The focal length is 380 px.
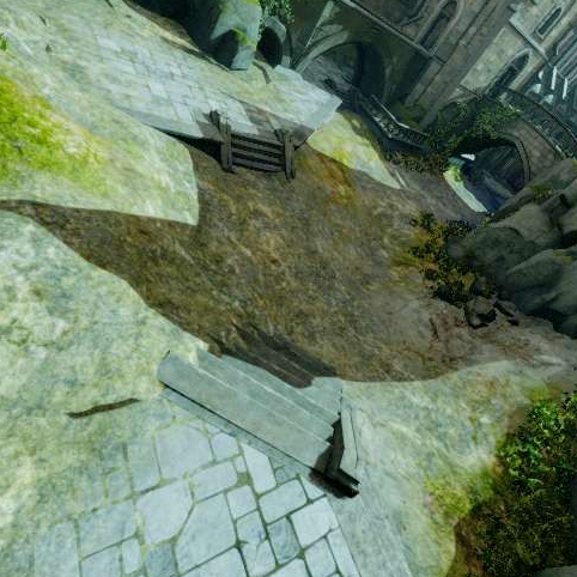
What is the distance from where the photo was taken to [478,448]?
33.9 feet

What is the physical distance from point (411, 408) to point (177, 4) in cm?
2152

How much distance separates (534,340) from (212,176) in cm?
1266

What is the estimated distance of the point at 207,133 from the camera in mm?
13500

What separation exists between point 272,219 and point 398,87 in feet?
65.7

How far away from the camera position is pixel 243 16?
59.0 feet

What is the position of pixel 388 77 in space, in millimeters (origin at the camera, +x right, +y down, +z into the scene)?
(7154, -15131, 25626)

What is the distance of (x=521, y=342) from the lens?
42.7ft

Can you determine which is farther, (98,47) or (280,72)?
(280,72)

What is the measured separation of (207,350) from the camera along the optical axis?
27.2ft

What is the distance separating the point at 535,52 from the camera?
1011 inches

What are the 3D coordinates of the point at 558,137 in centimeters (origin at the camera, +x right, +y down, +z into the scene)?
(3159, -1772, 4074)

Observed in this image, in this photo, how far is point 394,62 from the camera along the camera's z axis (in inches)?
983

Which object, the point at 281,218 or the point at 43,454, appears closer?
the point at 43,454

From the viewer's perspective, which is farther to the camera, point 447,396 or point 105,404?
point 447,396

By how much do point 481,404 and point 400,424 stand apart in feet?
9.93

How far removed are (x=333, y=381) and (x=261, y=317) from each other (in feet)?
8.22

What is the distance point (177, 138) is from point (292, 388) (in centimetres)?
925

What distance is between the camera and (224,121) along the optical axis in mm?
14215

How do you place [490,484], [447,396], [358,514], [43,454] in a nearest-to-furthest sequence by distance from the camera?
1. [43,454]
2. [358,514]
3. [490,484]
4. [447,396]

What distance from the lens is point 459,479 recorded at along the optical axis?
961cm

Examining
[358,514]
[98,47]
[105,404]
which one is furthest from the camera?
[98,47]

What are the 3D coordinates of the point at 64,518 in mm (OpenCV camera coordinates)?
(-2873, 2952, 5549)
